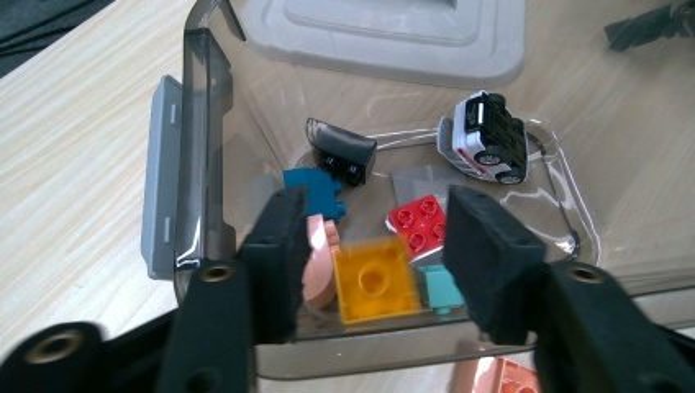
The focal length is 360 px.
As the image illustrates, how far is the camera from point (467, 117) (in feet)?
0.69

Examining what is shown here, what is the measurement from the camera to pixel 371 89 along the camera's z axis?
28.6cm

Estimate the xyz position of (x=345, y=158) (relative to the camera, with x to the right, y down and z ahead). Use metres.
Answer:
(-0.001, -0.024, 0.225)

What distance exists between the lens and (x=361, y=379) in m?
0.21

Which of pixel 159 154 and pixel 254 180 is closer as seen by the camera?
pixel 159 154

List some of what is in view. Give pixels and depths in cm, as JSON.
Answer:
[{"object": "toy car", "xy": [486, 138], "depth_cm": 20.3}]

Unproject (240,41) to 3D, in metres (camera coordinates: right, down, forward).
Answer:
(-0.050, -0.073, 0.166)

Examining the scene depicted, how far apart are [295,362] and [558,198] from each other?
0.765 ft

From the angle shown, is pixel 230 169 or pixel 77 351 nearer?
pixel 77 351

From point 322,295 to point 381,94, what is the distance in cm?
16.8

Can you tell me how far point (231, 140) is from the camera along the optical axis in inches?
5.84

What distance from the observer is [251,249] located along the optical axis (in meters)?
0.08

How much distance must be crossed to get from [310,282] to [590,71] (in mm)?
278

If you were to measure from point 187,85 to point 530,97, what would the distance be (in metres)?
0.25

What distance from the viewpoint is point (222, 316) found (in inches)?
2.37

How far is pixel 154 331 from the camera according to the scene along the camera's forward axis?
0.217 ft

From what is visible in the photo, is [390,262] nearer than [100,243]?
Yes

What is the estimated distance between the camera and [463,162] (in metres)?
0.23
